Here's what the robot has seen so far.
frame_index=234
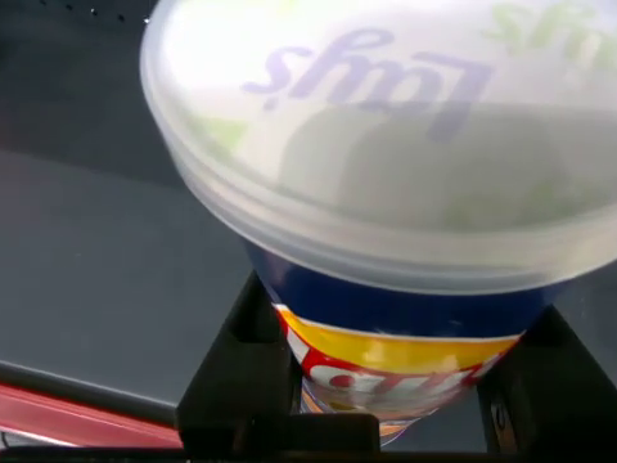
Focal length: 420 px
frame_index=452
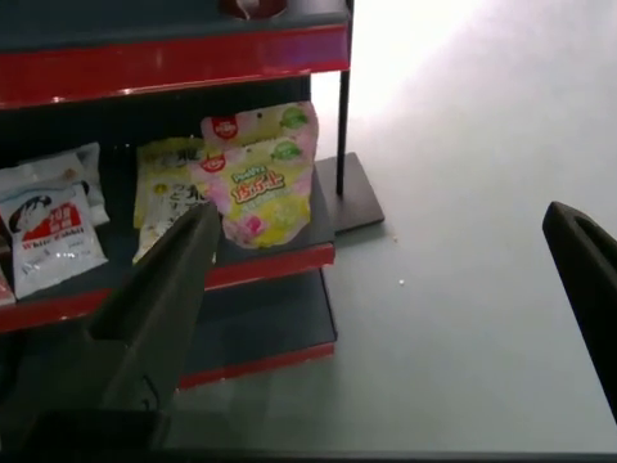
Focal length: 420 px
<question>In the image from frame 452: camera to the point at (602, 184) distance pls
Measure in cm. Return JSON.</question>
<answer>{"value_cm": 142.5}</answer>
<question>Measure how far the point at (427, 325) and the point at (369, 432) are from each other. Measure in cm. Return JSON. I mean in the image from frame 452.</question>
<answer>{"value_cm": 32.9}</answer>
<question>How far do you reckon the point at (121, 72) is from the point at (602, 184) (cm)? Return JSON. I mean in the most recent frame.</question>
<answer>{"value_cm": 160.6}</answer>
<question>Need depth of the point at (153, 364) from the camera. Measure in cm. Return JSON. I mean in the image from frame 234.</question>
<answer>{"value_cm": 24.6}</answer>
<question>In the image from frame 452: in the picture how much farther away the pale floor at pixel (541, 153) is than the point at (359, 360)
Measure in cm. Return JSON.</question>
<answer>{"value_cm": 33.5}</answer>
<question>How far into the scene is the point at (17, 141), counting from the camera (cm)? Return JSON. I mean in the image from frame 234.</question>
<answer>{"value_cm": 33.6}</answer>
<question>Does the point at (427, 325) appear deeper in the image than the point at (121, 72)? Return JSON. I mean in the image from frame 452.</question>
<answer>{"value": true}</answer>
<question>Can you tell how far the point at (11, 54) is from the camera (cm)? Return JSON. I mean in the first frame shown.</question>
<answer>{"value_cm": 39.1}</answer>
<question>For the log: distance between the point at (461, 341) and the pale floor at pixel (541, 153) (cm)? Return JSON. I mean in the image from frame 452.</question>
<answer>{"value_cm": 80.3}</answer>
